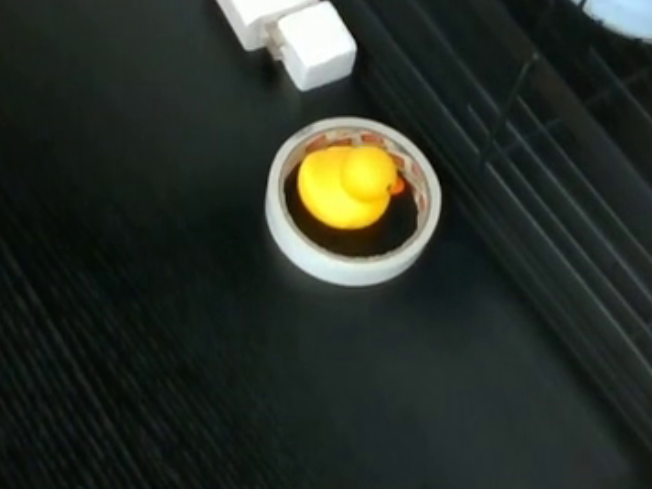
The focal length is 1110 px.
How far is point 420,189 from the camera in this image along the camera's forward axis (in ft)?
1.977

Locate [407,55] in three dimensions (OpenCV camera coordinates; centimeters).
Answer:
(4.6, -10.5, 62.9)

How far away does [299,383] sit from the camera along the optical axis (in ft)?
1.828

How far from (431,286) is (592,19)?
192 mm

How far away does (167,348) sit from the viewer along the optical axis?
1.818ft

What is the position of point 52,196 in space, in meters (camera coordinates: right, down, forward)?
(-0.140, -0.024, 0.579)

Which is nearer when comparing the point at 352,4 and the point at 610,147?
the point at 610,147

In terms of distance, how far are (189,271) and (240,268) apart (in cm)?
2.6

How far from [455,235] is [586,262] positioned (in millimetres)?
72

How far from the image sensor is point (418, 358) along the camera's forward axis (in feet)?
1.880

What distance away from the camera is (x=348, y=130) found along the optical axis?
1.989 ft

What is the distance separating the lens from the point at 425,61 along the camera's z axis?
633 mm

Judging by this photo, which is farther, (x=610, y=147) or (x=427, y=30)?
(x=427, y=30)

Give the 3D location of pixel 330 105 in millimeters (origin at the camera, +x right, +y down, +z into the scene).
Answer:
(3, -77, 627)

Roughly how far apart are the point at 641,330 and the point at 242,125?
240mm

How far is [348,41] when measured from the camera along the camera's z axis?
2.017ft

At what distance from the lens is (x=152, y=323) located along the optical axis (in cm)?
55.9

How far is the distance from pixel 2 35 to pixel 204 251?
162mm

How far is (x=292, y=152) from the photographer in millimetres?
592

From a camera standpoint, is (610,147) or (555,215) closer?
(610,147)

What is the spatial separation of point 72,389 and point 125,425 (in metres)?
0.031
